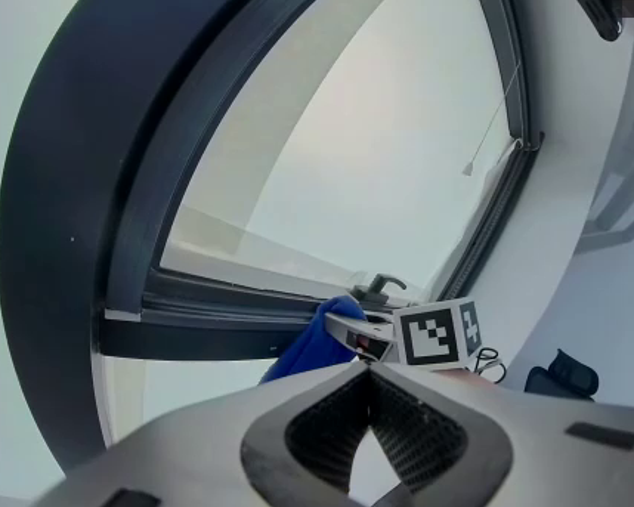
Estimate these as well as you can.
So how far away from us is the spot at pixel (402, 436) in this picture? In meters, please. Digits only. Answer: 0.073
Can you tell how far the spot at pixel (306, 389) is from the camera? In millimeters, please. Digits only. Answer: 84
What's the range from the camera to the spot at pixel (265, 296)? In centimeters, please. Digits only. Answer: 27.2
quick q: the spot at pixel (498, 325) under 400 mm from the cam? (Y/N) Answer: N
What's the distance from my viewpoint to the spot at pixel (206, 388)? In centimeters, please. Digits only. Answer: 35.8
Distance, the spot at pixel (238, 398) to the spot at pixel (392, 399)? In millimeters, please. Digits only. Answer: 61
